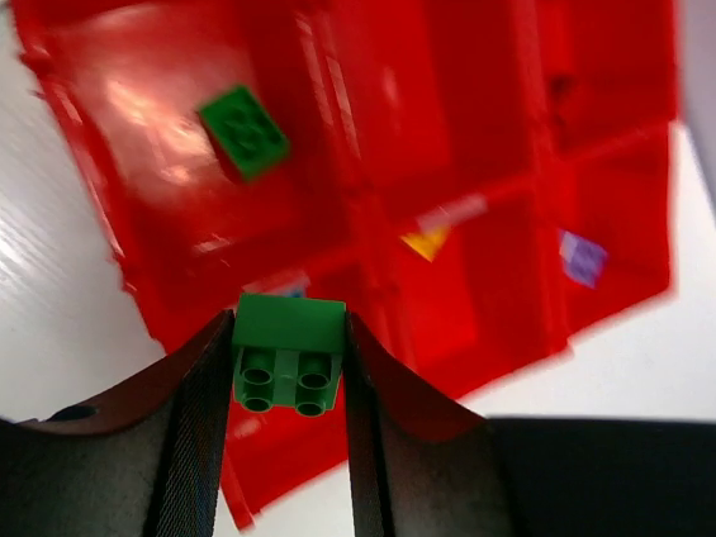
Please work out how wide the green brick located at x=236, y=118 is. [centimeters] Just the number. 3.2
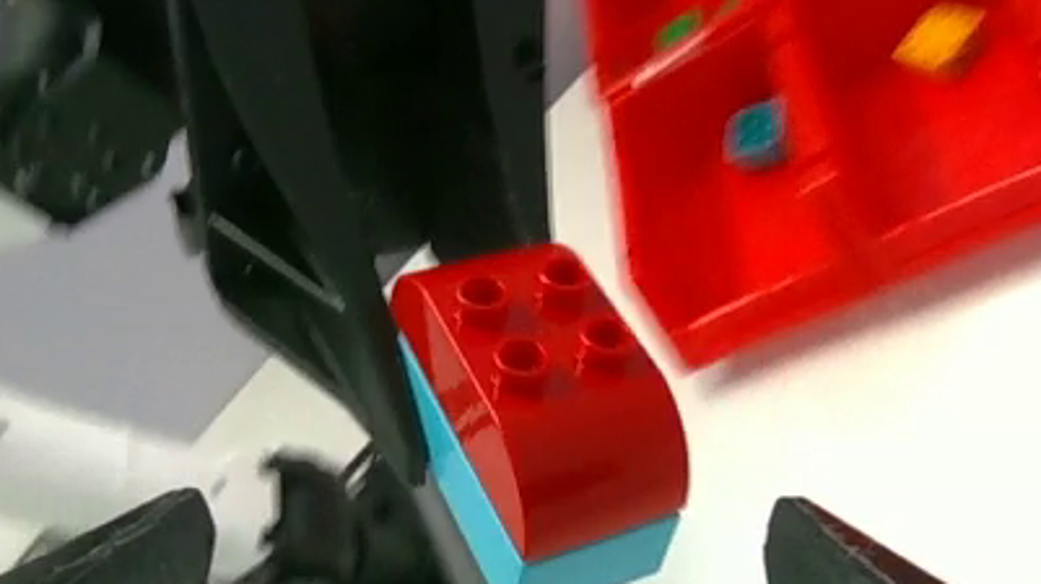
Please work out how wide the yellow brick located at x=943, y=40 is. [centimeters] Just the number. 3.5
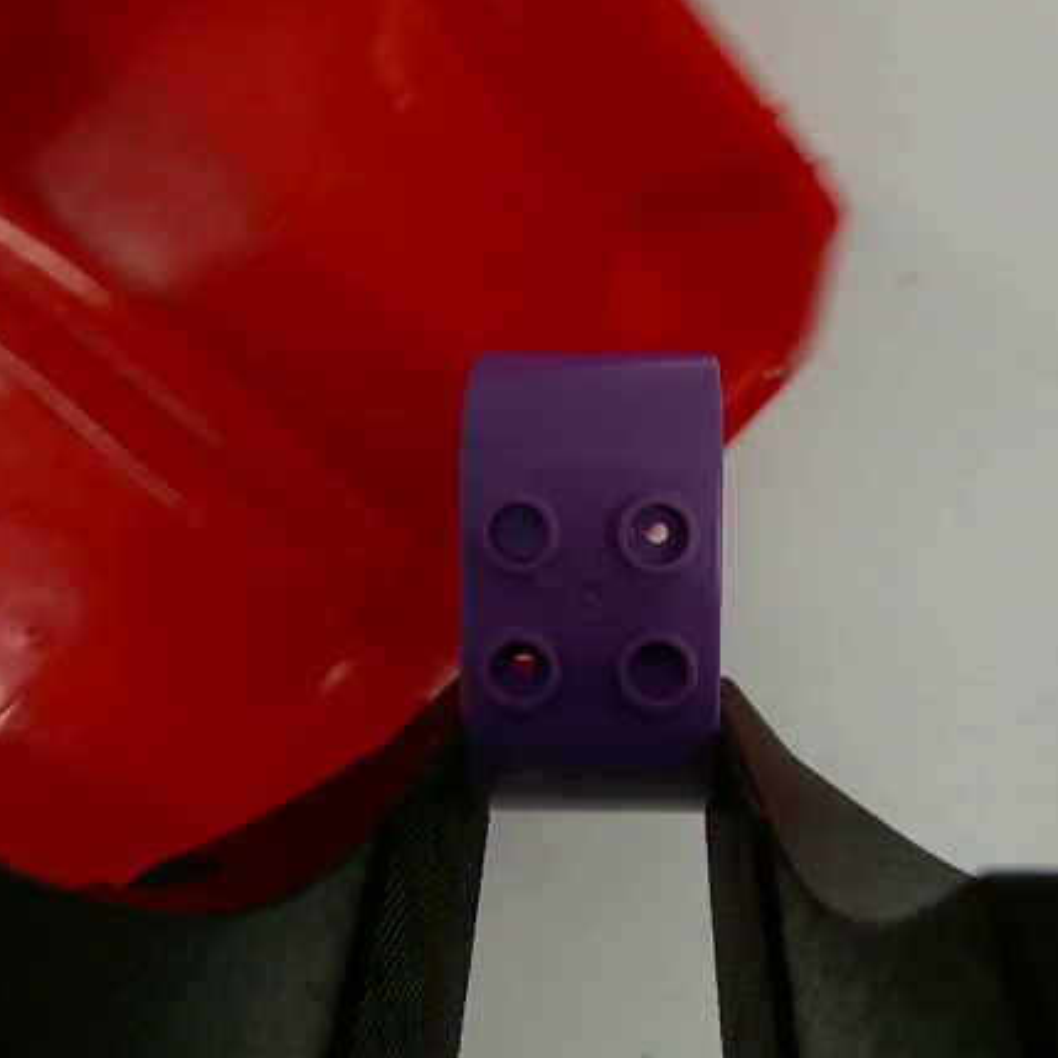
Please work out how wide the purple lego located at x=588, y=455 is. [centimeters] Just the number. 3.0
